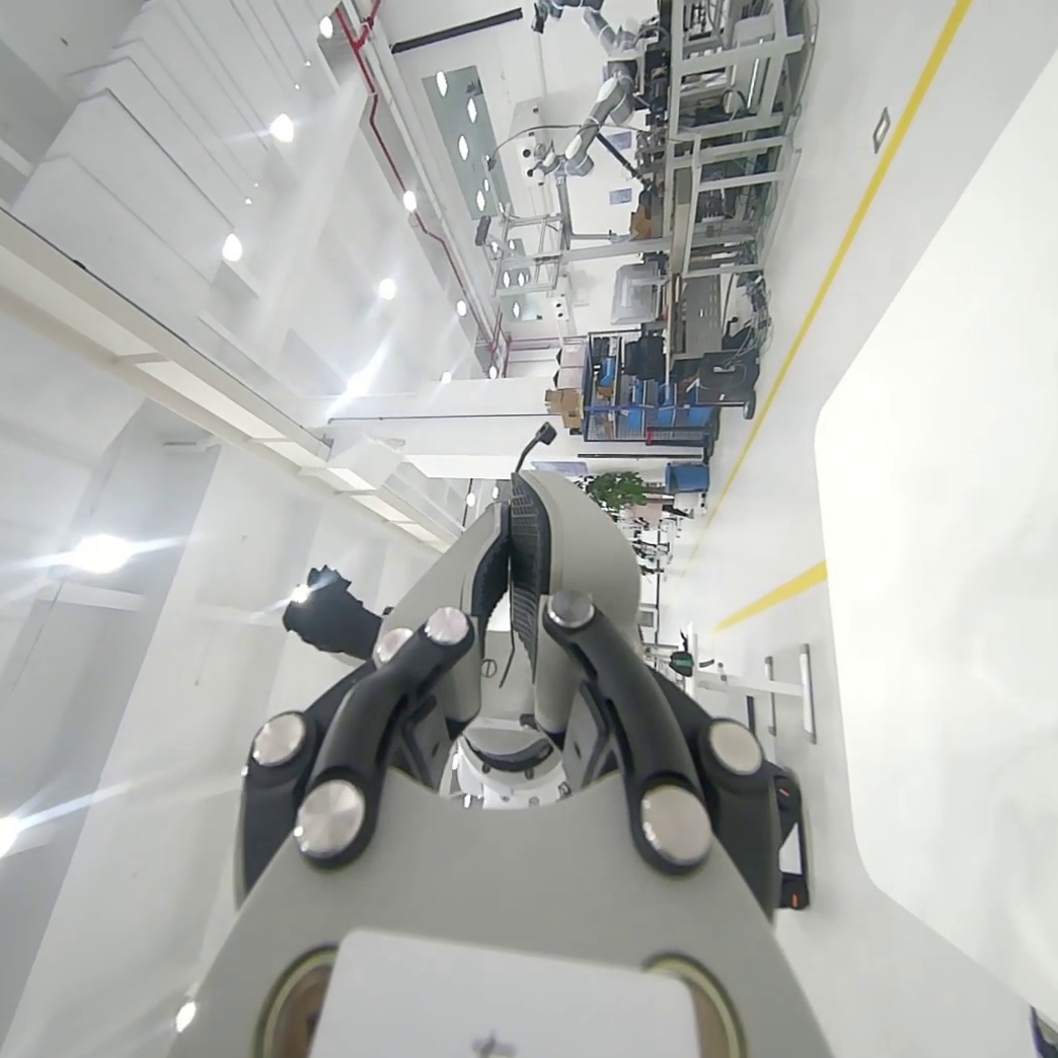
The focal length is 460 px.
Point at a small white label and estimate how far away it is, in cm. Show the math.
Pixel: (407, 1001)
Endpoints: (326, 1000), (690, 1000)
Size in the image = 690 − 326 = 364 px
Physical size ≈ 3.7 cm
Depth = focal length × physical size ÷ size in the image = 460 × 3.7 ÷ 364 = 4.7 cm
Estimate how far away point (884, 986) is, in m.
1.617
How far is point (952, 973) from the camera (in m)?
1.288
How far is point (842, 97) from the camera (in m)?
2.303
